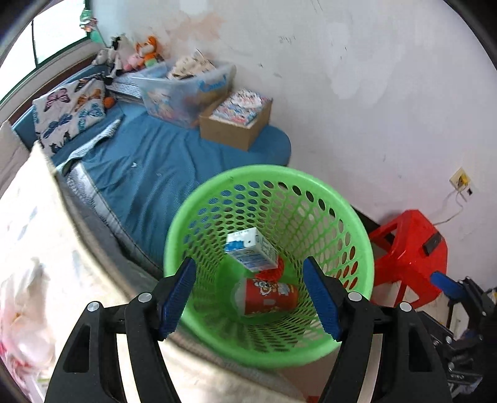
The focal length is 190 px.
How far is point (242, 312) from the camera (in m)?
0.335
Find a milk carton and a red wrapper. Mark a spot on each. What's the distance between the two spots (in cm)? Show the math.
Milk carton: at (251, 253), depth ≈ 34.3 cm
Red wrapper: at (273, 273), depth ≈ 39.6 cm
Offset in the image plane ≈ 7.5 cm
Depth offset = 39.6 - 34.3 = 5.3 cm
Total distance = √(offset in the image plane² + depth offset²) = √(7.5² + 5.3²) = 9.2 cm
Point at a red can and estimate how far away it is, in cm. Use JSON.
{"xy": [268, 299], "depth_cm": 33.0}
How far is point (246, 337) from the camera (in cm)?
22.2
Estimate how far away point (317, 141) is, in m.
0.758
